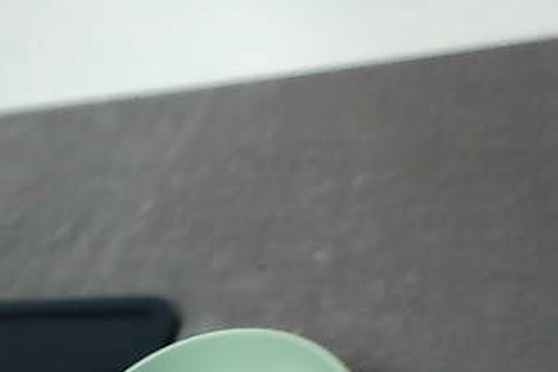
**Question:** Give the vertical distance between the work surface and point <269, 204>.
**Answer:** about 0 mm

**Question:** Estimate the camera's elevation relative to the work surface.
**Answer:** about 301 mm

